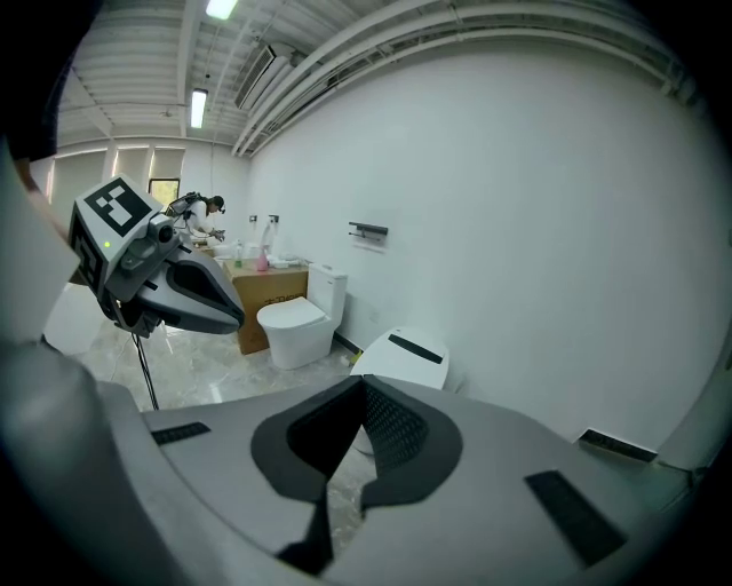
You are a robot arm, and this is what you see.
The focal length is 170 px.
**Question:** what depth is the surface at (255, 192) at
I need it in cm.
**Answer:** Approx. 290 cm

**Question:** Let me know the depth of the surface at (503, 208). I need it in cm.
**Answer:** Approx. 68 cm

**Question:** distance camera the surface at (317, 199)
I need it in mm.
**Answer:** Approx. 1601 mm

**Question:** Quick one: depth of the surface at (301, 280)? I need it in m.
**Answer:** Approx. 1.40 m

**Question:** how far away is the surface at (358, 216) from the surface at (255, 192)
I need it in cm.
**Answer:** Approx. 306 cm

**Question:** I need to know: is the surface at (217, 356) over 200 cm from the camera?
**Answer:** Nope

